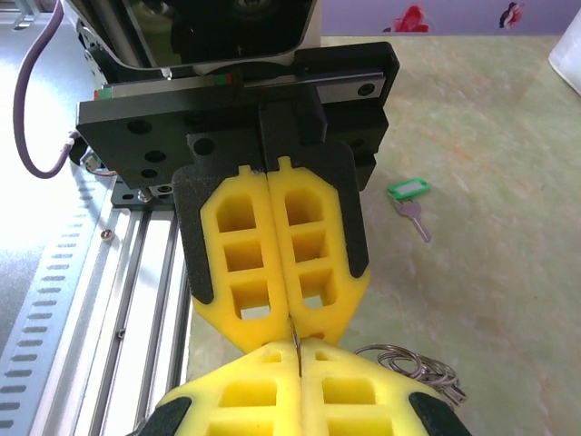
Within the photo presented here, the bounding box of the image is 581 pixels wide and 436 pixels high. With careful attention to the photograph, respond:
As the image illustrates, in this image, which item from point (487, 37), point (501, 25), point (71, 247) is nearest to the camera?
point (71, 247)

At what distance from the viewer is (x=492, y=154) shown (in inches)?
15.72

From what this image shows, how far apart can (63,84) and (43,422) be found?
40.6cm

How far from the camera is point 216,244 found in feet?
0.320

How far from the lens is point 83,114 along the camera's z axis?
102 mm

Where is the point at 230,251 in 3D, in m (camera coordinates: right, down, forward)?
(-0.018, 0.009, 0.100)

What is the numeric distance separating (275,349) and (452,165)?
0.366 m

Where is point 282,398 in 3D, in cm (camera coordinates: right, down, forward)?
(-0.2, 3.2, 6.3)

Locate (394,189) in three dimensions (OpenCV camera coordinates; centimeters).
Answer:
(10.4, -3.0, 36.1)

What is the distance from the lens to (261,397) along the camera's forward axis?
7.2 cm

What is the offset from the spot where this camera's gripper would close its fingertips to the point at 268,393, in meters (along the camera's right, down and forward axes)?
(-0.007, -0.001, -0.021)

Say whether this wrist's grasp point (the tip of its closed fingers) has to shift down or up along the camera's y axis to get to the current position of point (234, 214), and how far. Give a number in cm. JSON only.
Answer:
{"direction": "up", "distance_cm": 3.8}

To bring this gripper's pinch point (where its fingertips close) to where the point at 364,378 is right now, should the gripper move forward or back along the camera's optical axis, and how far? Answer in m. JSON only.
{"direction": "back", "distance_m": 0.022}

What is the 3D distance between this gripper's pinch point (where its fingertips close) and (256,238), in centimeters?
3.4

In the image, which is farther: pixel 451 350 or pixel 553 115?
pixel 553 115

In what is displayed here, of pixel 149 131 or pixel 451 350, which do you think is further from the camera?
pixel 451 350

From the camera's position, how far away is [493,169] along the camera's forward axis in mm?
386

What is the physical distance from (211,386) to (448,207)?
0.338 m

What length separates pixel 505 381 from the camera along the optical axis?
10.35 inches

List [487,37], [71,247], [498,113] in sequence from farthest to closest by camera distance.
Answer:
[487,37] > [498,113] > [71,247]

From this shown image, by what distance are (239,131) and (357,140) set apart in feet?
0.175

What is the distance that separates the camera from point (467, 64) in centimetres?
50.2

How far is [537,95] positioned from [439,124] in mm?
160

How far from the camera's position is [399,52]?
1.696 ft

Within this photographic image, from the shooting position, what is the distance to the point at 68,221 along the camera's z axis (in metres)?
0.337

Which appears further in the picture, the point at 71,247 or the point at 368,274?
the point at 71,247

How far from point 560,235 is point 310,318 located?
35.0 centimetres
